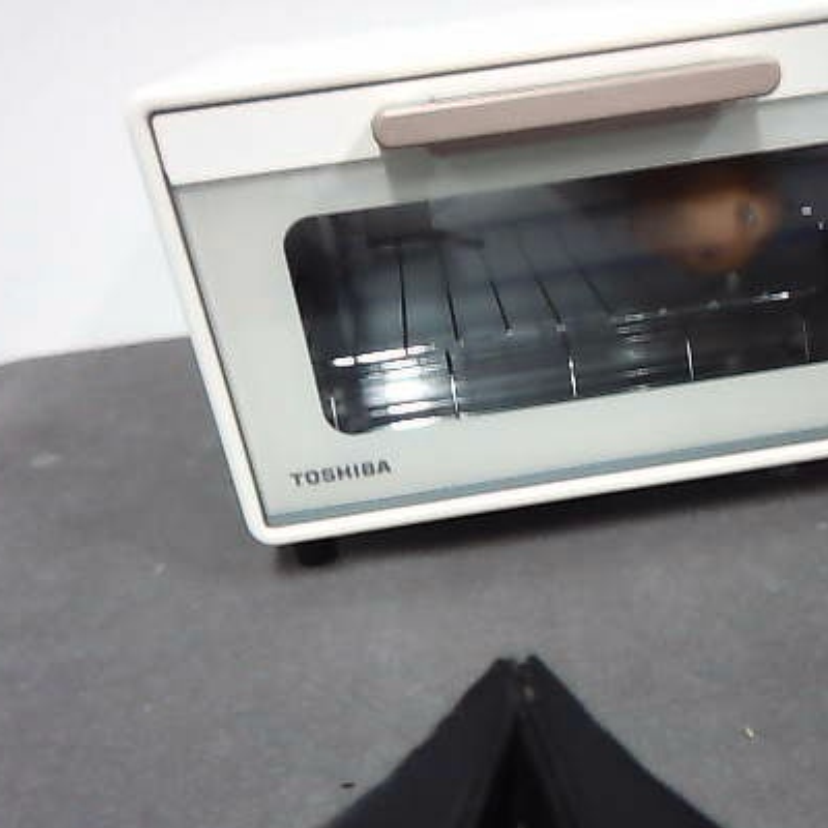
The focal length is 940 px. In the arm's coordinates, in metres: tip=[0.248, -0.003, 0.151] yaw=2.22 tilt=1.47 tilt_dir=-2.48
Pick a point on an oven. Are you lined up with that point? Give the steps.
Oven: at (562, 456)
Where the gripper would land, going straight down: below the image
Gap right in the image: about 0.011 m
Gap up in the image: about 0.271 m
Image right, in the arm's axes = (cos(yaw), sin(yaw)) = (cos(2.22), sin(2.22)) = (-0.605, 0.797)
Image up, in the arm's axes = (-sin(yaw), cos(yaw)) = (-0.797, -0.605)
Move = gap right * image right + gap up * image up = 0.011 * (-0.605, 0.797) + 0.271 * (-0.797, -0.605) = (-0.223, -0.155) m
Goal = tip + move = (0.248, -0.003) + (-0.223, -0.155) = (0.025, -0.158) m
Length of the move = sqrt((-0.223)^2 + (-0.155)^2) = 0.272 m
Lined up (within 0.02 m)? 0.272 >= 0.02, so no
